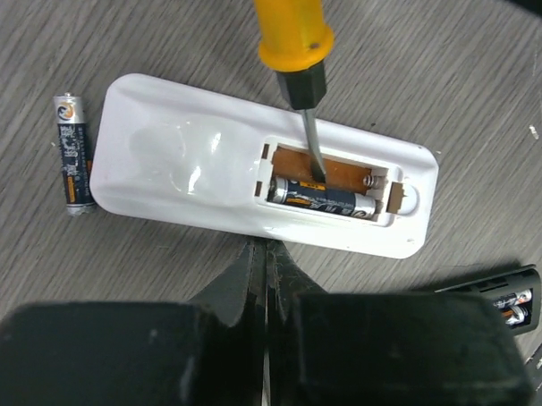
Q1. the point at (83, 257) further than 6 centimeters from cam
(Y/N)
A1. Y

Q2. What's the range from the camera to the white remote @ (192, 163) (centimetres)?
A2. 12.4

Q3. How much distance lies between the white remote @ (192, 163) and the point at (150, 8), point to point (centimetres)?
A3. 5.9

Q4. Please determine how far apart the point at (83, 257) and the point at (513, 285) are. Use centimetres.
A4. 20.2

